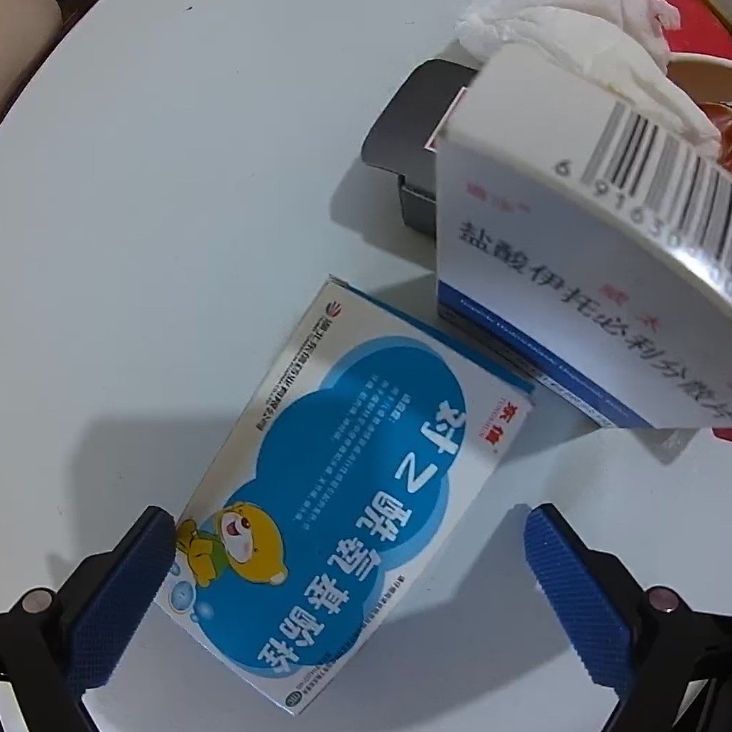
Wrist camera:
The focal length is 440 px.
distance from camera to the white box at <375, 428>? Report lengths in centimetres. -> approximately 10.1 centimetres
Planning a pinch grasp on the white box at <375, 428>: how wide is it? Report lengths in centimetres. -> approximately 5.9 centimetres
